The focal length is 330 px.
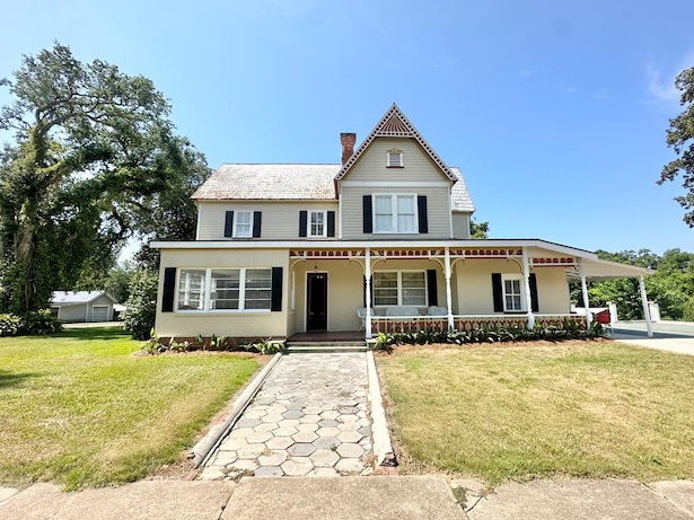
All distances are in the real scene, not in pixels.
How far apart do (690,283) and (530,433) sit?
122 ft

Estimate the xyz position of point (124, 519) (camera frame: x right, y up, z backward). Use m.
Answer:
(-1.78, -2.08, -2.66)

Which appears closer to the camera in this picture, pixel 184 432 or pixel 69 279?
pixel 184 432

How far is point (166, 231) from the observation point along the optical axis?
23918 millimetres

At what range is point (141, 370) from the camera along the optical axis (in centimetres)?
777

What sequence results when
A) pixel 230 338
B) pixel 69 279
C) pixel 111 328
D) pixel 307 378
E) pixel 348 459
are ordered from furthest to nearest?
1. pixel 111 328
2. pixel 69 279
3. pixel 230 338
4. pixel 307 378
5. pixel 348 459

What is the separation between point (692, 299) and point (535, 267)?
21.0 metres

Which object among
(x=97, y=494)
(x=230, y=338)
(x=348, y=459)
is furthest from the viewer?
(x=230, y=338)

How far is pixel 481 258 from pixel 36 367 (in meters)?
13.8

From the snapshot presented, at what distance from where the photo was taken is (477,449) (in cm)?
373

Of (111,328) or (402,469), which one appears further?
(111,328)

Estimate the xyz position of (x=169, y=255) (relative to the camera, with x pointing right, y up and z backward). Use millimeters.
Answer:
(-5921, 142, -11179)

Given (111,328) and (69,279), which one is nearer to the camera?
(69,279)

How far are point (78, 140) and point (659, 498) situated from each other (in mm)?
29003

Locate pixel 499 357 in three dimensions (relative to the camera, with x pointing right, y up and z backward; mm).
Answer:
(4169, -2655, -8940)

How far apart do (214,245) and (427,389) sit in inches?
327

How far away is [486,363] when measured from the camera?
8.18 metres

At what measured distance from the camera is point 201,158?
2569 centimetres

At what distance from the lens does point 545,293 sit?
13614 millimetres

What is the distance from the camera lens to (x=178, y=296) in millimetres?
11198

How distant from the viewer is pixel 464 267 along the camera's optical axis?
43.4ft

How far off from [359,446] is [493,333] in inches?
336

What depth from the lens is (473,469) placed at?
10.9 ft
